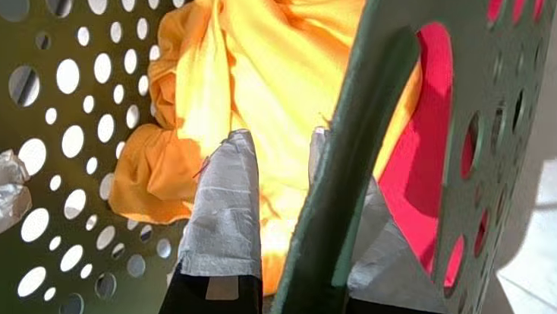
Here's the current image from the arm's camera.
* **camera depth of the point at (52,146):** 223 mm
* **the point at (78,35) distance from viewpoint:** 227 mm
* **distance camera to the point at (27,167):** 211 mm
* **the point at (83,30) range from camera:** 229 mm
* **camera depth of the point at (291,41):** 251 mm
* **the point at (61,115) depth value:** 225 mm
* **the point at (124,137) to the point at (52,146) dist:** 42 mm
* **the point at (124,137) depth value:** 257 mm
